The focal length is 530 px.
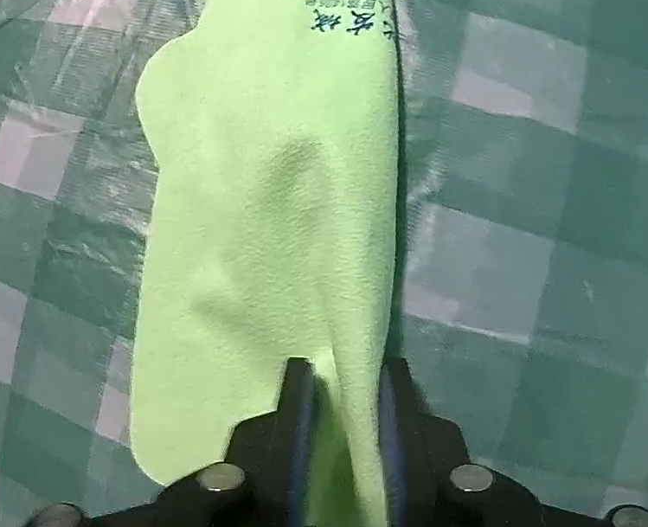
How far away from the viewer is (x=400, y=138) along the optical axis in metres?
0.135

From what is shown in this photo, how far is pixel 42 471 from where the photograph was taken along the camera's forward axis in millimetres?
140

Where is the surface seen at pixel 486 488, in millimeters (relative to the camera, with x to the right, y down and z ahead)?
(24, 34, 72)

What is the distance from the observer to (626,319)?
122 millimetres

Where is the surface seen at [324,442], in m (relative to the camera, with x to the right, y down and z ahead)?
(0.000, 0.042, 0.120)

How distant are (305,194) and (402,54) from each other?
2.12 inches

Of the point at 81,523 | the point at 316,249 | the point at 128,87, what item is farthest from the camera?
the point at 128,87

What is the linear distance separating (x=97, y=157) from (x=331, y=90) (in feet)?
0.250

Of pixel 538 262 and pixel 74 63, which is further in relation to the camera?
pixel 74 63

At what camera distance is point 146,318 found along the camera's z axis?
0.442 ft

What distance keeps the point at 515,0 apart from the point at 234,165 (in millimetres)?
94

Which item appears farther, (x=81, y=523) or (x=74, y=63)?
(x=74, y=63)

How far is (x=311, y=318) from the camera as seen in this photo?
12.1cm

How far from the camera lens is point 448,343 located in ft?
0.422

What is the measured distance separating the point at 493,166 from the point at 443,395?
0.196 feet

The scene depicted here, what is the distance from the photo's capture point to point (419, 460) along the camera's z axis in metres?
0.084

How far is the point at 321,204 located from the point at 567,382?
0.076 meters

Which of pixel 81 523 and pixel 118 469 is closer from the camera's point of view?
pixel 81 523

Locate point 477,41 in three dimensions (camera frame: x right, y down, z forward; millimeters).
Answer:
(43, -62, 135)

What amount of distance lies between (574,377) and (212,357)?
9.1 cm

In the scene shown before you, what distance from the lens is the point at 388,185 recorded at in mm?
114

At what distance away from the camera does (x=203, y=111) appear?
0.436 ft

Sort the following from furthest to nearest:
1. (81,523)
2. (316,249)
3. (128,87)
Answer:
1. (128,87)
2. (316,249)
3. (81,523)
